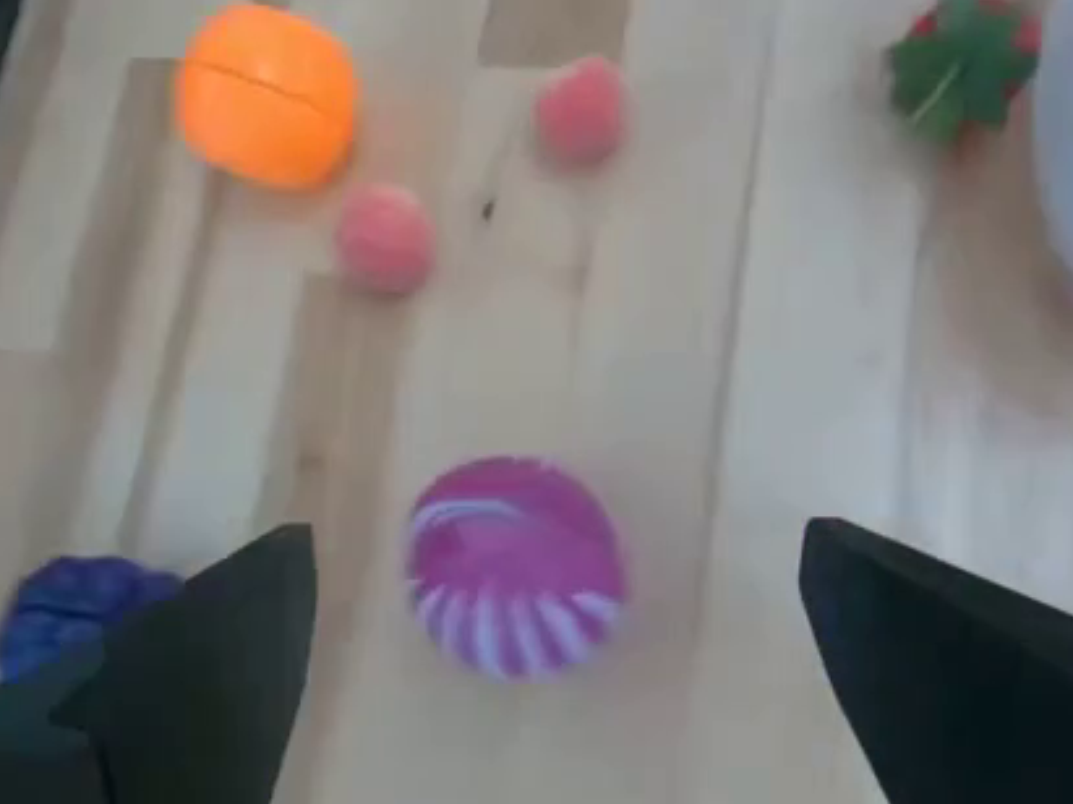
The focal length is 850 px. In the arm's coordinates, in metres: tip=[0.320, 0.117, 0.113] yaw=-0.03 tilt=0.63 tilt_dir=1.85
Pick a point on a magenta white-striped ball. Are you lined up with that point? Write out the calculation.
Magenta white-striped ball: pixel (518, 567)
Going straight down, the gripper lands at: (614, 579)
Offset right in the picture ≈ -0.020 m
Offset up in the picture ≈ 0.002 m
Picture right, in the arm's axes = (cos(yaw), sin(yaw)) = (cos(-0.03), sin(-0.03)) = (1.000, -0.030)
Picture up, in the arm's axes = (-sin(yaw), cos(yaw)) = (0.030, 1.000)
Move = offset right × picture right + offset up × picture up = -0.020 × (1.000, -0.030) + 0.002 × (0.030, 1.000) = (-0.020, 0.003) m
Goal = tip + move = (0.320, 0.117) + (-0.020, 0.003) = (0.300, 0.120) m
Length of the move = √((-0.020)² + 0.003²) = 0.02022 m
Lined up (within 0.02 m)? 0.02022 ≥ 0.02, so no
